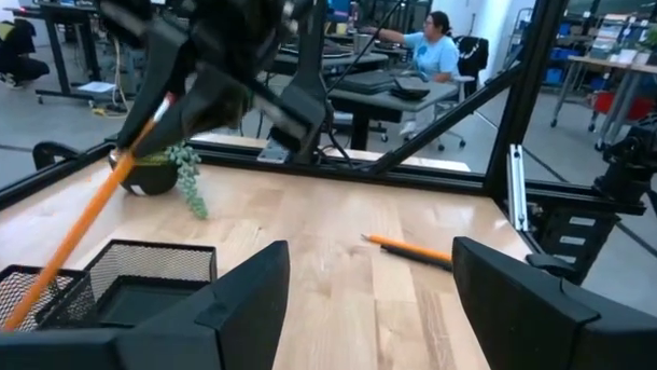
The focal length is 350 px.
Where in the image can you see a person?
[429,48]

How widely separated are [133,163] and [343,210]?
13.71 inches

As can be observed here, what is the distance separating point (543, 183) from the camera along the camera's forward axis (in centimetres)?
66.0

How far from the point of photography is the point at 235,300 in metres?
0.068

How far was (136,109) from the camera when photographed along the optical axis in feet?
0.741

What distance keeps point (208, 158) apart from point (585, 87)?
15.673 feet

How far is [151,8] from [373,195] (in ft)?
1.422

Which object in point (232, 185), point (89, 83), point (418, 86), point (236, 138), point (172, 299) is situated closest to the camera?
point (172, 299)

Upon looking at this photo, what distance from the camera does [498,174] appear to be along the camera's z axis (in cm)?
60.9

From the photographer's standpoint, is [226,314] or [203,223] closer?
[226,314]

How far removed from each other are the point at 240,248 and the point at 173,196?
0.586 ft

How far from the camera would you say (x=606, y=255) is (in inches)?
77.74

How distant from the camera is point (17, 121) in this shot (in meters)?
3.472

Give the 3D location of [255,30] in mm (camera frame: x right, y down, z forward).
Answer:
(-49, -104, 238)

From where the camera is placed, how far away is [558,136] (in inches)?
143.34

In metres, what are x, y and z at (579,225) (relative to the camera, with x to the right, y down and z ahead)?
(0.456, 0.074, 0.619)

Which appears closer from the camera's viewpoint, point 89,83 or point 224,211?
point 224,211

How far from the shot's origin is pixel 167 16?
236 millimetres
